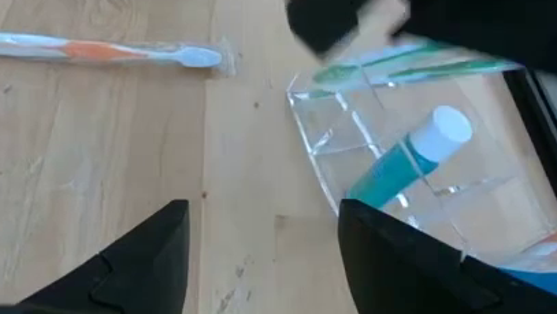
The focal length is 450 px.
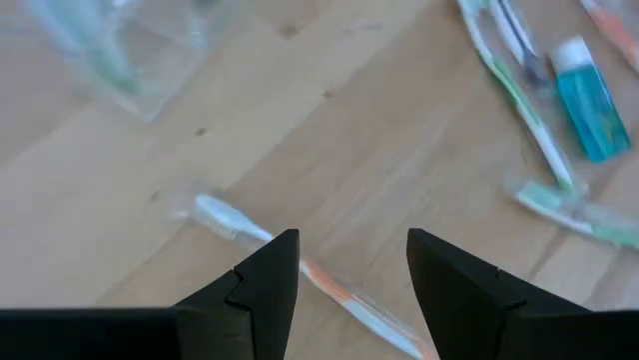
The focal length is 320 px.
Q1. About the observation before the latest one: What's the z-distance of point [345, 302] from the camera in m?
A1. ~0.268 m.

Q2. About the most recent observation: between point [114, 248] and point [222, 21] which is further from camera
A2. Point [222, 21].

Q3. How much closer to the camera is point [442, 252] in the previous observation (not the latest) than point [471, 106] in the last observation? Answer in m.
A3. 0.155 m.

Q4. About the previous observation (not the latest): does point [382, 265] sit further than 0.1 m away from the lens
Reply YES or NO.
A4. NO.

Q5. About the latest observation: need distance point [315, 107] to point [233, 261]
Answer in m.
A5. ~0.109 m.

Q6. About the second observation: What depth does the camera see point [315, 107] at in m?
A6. ~0.212 m.

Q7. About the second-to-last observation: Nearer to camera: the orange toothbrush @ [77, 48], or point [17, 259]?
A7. Point [17, 259].

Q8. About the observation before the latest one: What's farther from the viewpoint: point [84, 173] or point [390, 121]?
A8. Point [390, 121].

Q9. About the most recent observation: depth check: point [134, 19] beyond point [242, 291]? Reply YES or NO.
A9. YES.

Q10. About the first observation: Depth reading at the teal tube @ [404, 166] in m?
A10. ~0.247 m.

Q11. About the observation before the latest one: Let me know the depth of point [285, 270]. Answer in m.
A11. ~0.261 m.

